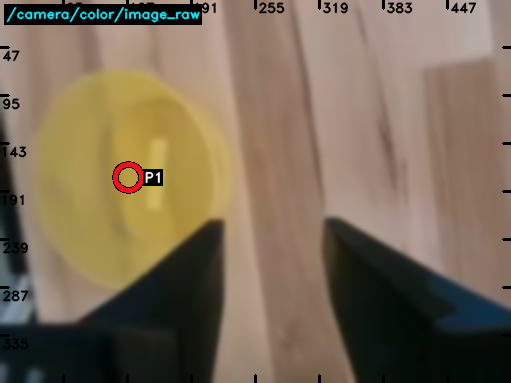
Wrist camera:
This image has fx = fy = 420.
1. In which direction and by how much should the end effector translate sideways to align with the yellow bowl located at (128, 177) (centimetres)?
left by 8.4
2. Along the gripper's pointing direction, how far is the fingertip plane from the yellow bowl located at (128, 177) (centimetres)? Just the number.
15.8
